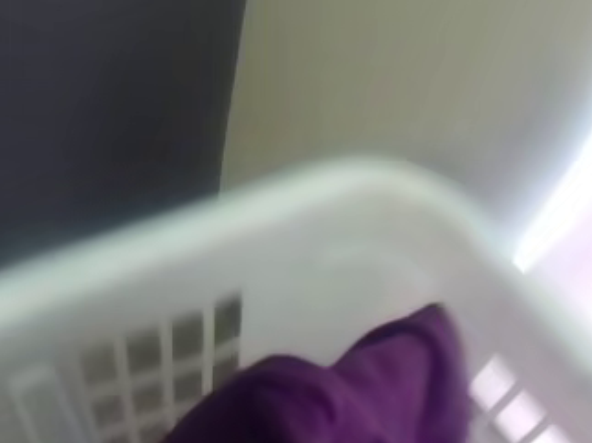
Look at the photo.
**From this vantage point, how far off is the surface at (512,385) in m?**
0.272 m

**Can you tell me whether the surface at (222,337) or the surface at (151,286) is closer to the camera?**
The surface at (151,286)

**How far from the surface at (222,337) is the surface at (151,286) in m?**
0.057 m

